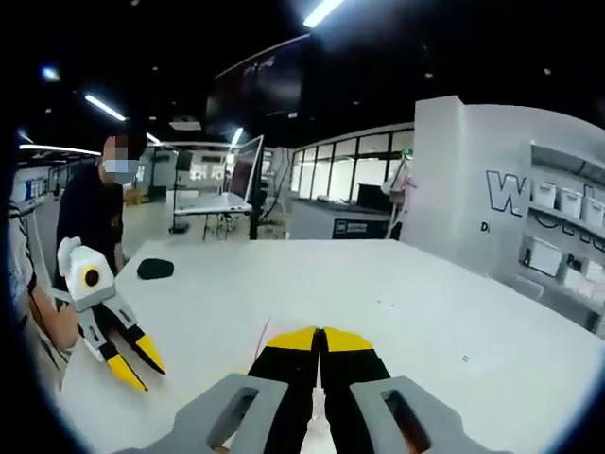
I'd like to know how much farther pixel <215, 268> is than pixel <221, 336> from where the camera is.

About 0.21m.

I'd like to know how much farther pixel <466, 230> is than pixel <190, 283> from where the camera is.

About 1.75m.

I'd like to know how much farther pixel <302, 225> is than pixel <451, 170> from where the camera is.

About 1.01m.

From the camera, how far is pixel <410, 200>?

About 2.60m.

